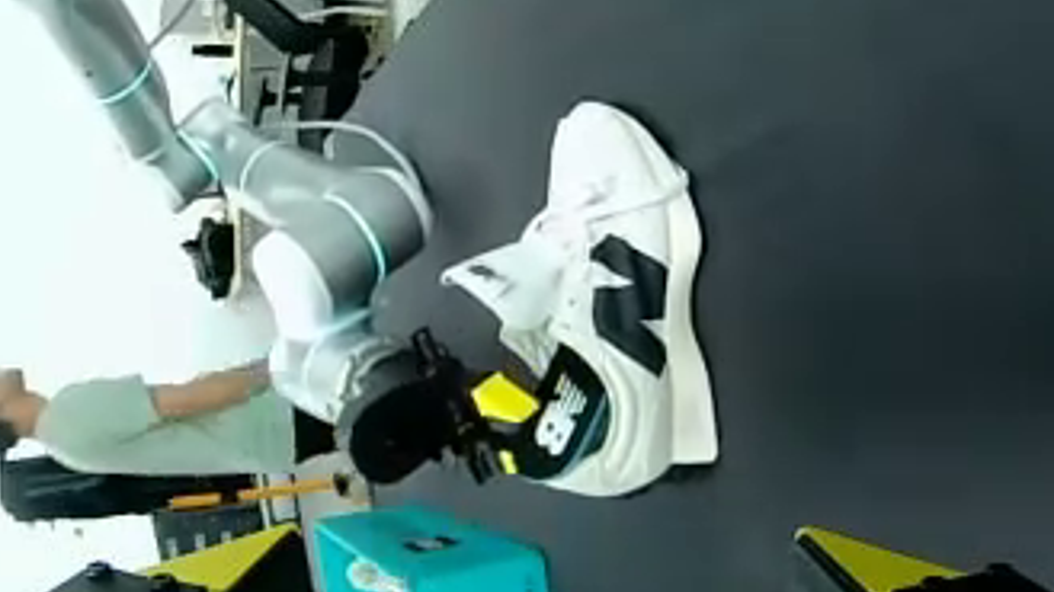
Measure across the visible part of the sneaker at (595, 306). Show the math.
Real span ≈ 14.7 cm
Edge pixels: (510, 347), (698, 259)
Span in the image = √((698 − 510)² + (347 − 259)²) = 208 px
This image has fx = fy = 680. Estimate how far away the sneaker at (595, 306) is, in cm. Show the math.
Distance = focal length × real span / span in the image = 680 × 14.7 / 208 = 48.1 cm
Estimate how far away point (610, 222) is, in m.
0.465
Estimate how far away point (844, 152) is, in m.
0.370
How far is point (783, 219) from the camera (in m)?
0.411
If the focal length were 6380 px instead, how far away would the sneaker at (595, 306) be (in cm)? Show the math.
Distance = focal length × real span / span in the image = 6380 × 14.7 / 208 = 450.9 cm
